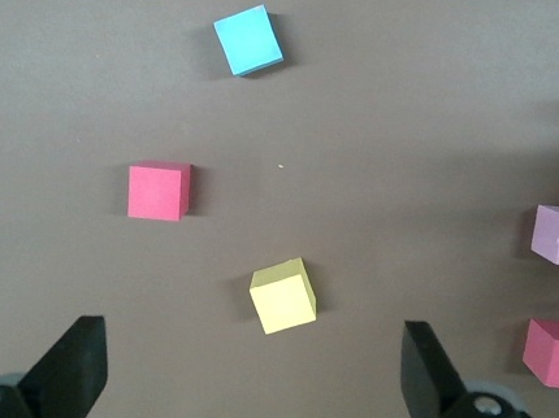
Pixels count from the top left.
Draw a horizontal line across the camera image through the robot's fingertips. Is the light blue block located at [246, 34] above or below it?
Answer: Above
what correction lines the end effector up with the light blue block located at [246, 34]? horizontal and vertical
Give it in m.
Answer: 0.034 m left and 0.162 m up
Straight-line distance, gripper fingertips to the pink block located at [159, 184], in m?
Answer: 0.428 m
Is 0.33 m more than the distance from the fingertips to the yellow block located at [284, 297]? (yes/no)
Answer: No
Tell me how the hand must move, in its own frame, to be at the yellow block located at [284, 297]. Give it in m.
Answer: 0.007 m right, 0.138 m down and 0.410 m forward
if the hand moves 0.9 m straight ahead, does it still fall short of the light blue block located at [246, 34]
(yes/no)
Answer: No
